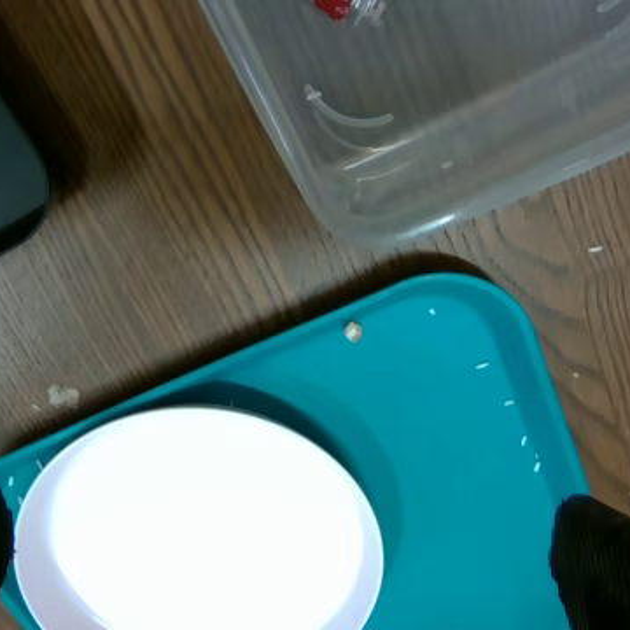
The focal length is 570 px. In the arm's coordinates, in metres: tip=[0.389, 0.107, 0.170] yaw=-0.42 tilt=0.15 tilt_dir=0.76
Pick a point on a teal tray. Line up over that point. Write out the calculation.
Teal tray: pixel (457, 403)
Going straight down, the gripper lands at: (262, 270)
Error right in the image ≈ 0.097 m
Error up in the image ≈ -0.067 m
Image right, in the arm's axes = (cos(yaw), sin(yaw)) = (cos(-0.42), sin(-0.42)) = (0.913, -0.408)
Image up, in the arm's axes = (-sin(yaw), cos(yaw)) = (0.408, 0.913)
Move = error right × image right + error up × image up = 0.097 × (0.913, -0.408) + (-0.067) × (0.408, 0.913) = (0.061, -0.101) m
New position = tip + move = (0.389, 0.107) + (0.061, -0.101) = (0.450, 0.006) m
Length of the move = √(0.061² + (-0.101)²) = 0.118 m
Lined up to begin with (within 0.02 m)? 0.118 ≥ 0.02, so no
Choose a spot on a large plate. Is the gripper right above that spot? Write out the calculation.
Large plate: pixel (195, 515)
Going straight down, the gripper lands at: (262, 270)
Error right in the image ≈ -0.037 m
Error up in the image ≈ -0.129 m
Image right, in the arm's axes = (cos(yaw), sin(yaw)) = (cos(-0.42), sin(-0.42)) = (0.913, -0.408)
Image up, in the arm's axes = (-sin(yaw), cos(yaw)) = (0.408, 0.913)
Move = error right × image right + error up × image up = -0.037 × (0.913, -0.408) + (-0.129) × (0.408, 0.913) = (-0.086, -0.103) m
New position = tip + move = (0.389, 0.107) + (-0.086, -0.103) = (0.303, 0.004) m
Length of the move = √((-0.086)² + (-0.103)²) = 0.134 m
Lined up (within 0.02 m)? 0.134 ≥ 0.02, so no
